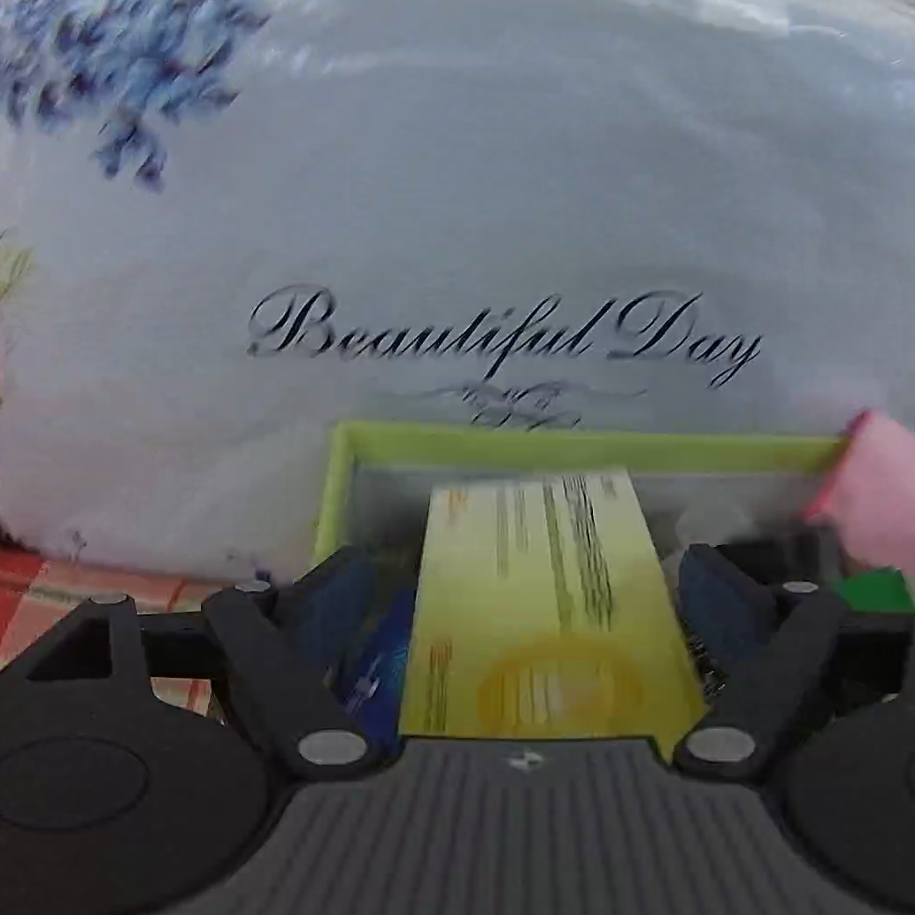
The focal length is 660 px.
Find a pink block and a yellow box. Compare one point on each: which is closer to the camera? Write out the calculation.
Pink block: pixel (888, 496), depth: about 21.0 cm
Yellow box: pixel (543, 594), depth: about 13.1 cm
Depths: 13.1 < 21.0
Closer to the camera: yellow box
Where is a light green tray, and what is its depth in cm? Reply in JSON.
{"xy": [579, 441], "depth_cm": 23.0}
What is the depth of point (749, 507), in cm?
25.3
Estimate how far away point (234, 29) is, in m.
0.14
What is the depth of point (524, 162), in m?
0.17
